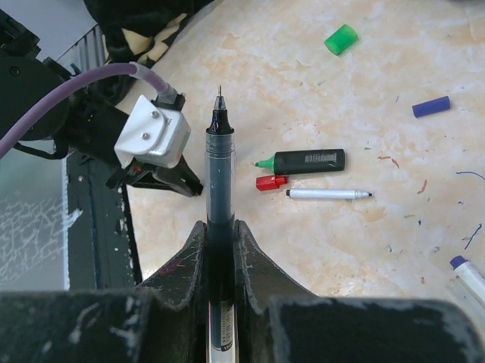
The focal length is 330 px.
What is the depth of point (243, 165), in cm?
40.2
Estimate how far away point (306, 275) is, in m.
0.314
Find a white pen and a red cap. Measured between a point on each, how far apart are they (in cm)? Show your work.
White pen: pixel (296, 193), depth ≈ 34.3 cm
Red cap: pixel (267, 183), depth ≈ 36.1 cm
Gap in the image plane ≈ 3.0 cm
Depth gap = 36.1 - 34.3 = 1.8 cm
Distance = sqrt(gap in the image plane^2 + depth gap^2) = sqrt(3.0^2 + 1.8^2) = 3.5 cm
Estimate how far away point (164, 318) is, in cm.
3.7
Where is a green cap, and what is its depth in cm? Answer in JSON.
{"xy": [343, 38], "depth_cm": 38.6}
